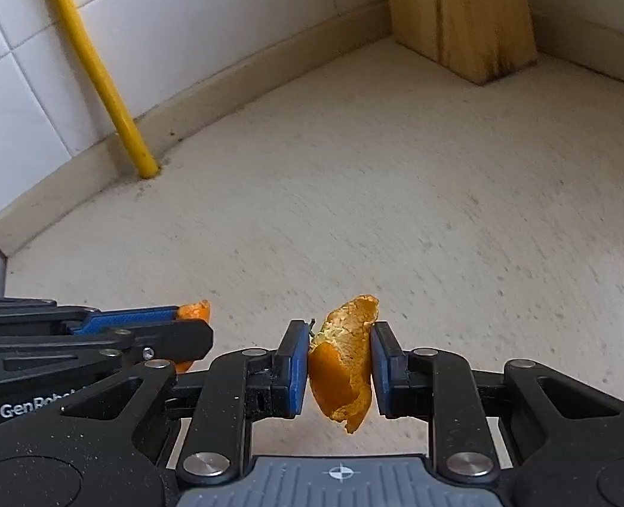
* **the spot at (137, 246) z distance from camera (cm):** 34.1
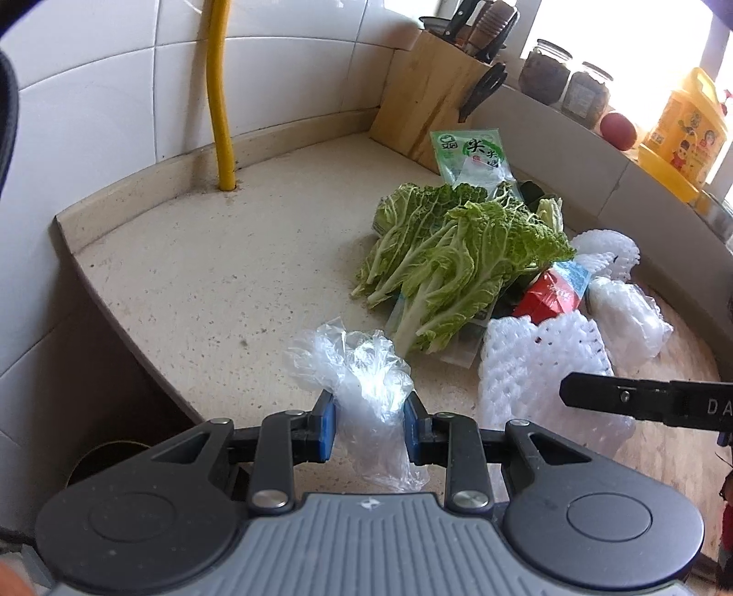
* **the spot at (573, 416) z distance from camera (cm):** 15.9
